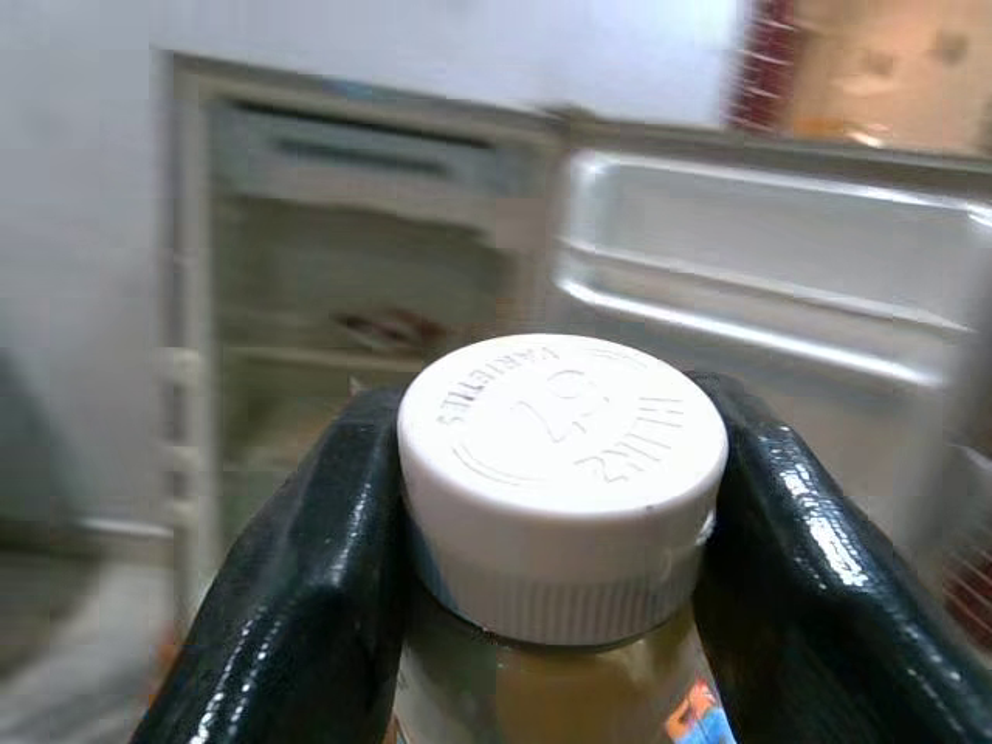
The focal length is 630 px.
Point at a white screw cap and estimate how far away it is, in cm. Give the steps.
Position in the image: (563, 458)
Edge pixels: (406, 489), (715, 489)
Size in pixels = 715 − 406 = 309 px
Physical size ≈ 3.2 cm
Distance from the camera = focal length × physical size ÷ size in pixels = 630 × 3.2 ÷ 309 = 6.5 cm
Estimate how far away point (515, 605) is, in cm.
6.3
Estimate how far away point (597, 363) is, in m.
0.081
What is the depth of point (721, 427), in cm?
7.1
